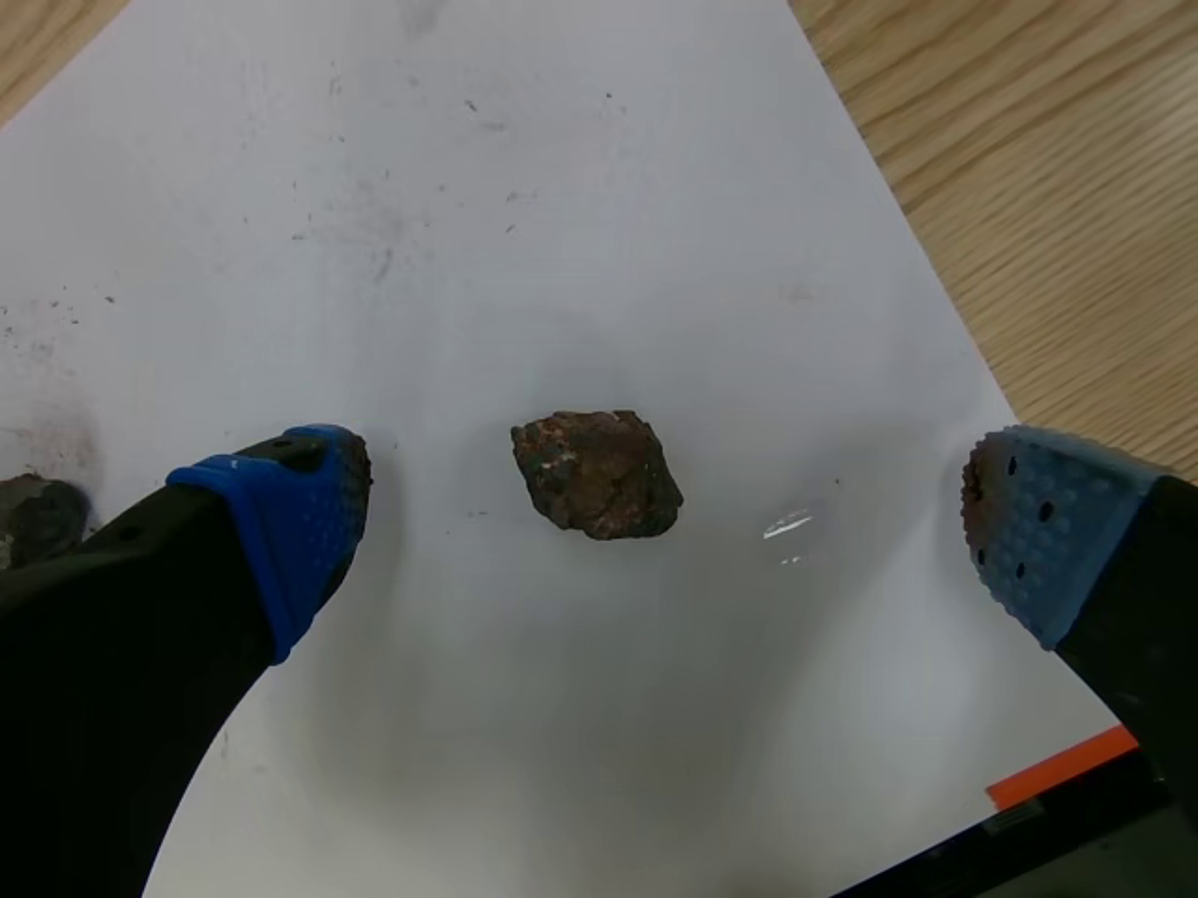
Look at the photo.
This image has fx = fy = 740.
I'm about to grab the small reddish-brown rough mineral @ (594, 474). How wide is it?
Approximately 2.2cm
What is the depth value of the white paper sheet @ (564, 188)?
Approximately 10.7cm
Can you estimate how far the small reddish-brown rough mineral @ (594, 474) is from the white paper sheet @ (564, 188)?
Approximately 4.2cm
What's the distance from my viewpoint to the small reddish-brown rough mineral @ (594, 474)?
Approximately 10.5cm
